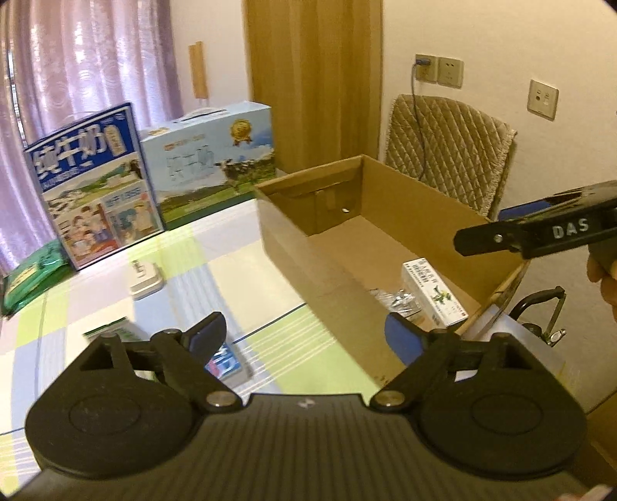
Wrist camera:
Question: Say which is more distant from the camera: the blue pack located at (226,362) or point (367,122). Answer in a sentence.
Answer: Looking at the blue pack located at (226,362) and point (367,122), the one further back is point (367,122).

Question: Is point (472,126) nearer to the camera than point (395,328), or the other way round? Answer in a sentence.
Answer: Depth-wise, of point (395,328) and point (472,126), the nearer is point (395,328).

Question: Need depth of point (250,211) from the camera. No need to be exact. Answer in a sentence.
Answer: The distance between the lens and point (250,211) is 60 cm.

Question: Next, the distance between the blue pack located at (226,362) and point (367,122). No need to be exact. Answer in a sentence.
Answer: Going straight from the blue pack located at (226,362) to point (367,122) covers 91 cm.

Question: Point (160,84): how much farther than point (357,431)? No need to be exact. Answer in a sentence.
Answer: Measured from the camera, point (160,84) sits behind point (357,431) by 104 cm.

